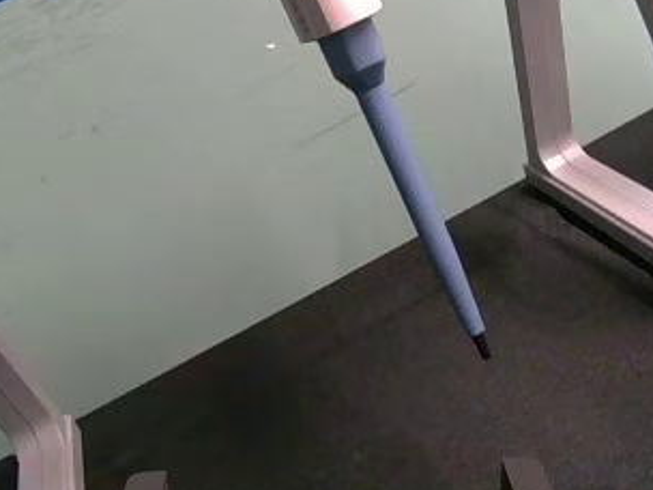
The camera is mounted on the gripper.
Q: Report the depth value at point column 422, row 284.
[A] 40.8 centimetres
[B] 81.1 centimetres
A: A
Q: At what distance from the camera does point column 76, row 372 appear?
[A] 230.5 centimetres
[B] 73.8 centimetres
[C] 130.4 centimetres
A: B
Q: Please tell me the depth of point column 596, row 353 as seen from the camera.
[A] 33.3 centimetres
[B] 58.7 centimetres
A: A
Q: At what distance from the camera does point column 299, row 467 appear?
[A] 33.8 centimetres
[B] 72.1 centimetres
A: A
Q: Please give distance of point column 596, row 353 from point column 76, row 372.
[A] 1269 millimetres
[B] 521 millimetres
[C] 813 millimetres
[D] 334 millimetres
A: B
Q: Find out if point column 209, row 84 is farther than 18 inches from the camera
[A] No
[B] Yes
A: B
